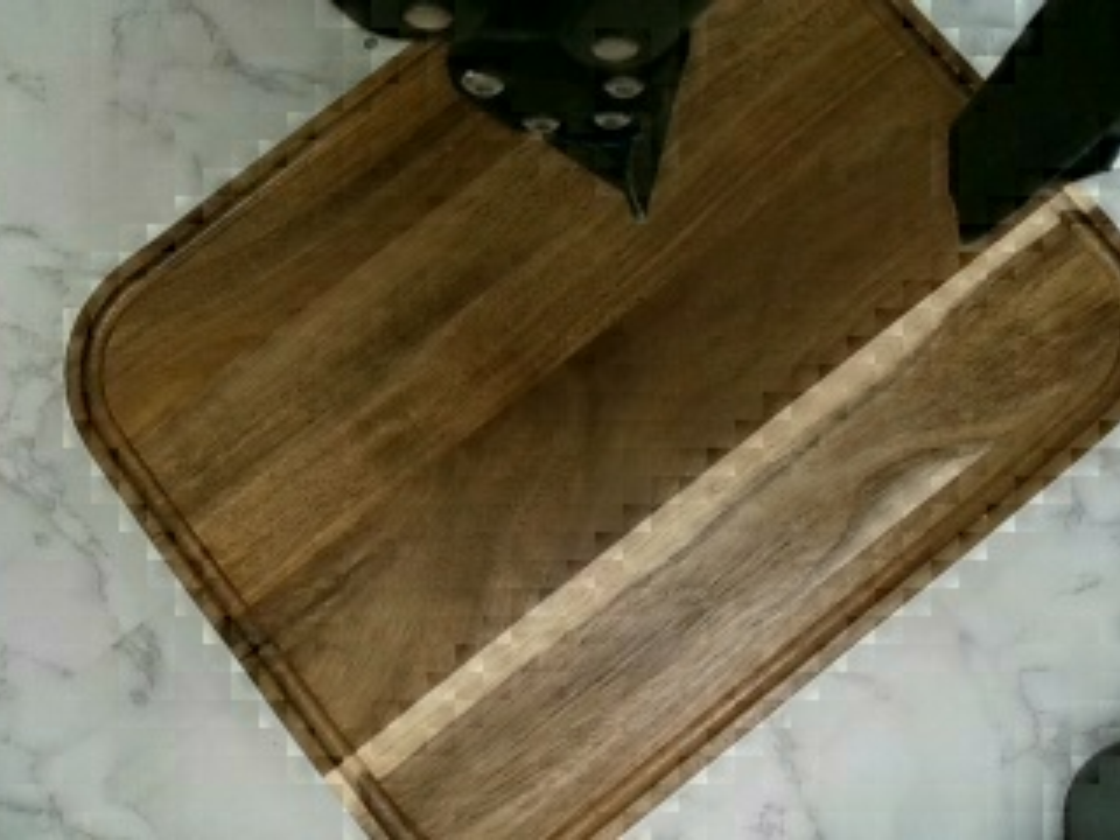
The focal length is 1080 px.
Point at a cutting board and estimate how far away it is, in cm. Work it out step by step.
Position in the image: (547, 460)
Edge pixels: (240, 652), (970, 75)
Apparent size = √((970 - 240)² + (652 - 75)²) = 930 px
Physical size ≈ 39.6 cm
Depth = focal length × physical size / apparent size = 1080 × 39.6 / 930 = 46.0 cm
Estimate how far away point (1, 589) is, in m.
0.459
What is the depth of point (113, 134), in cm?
48.5
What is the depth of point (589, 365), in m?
0.455
